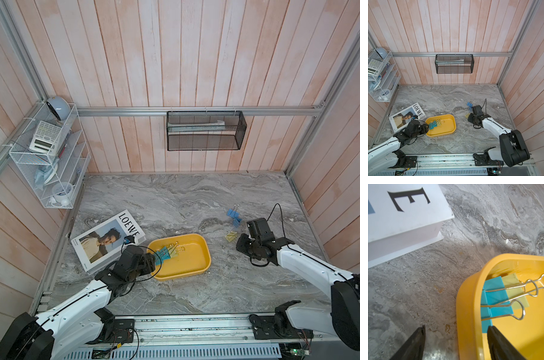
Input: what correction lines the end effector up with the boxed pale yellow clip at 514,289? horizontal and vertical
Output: 82 mm right; 4 mm up
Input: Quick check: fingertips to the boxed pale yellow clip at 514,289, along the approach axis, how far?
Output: approximately 54 mm
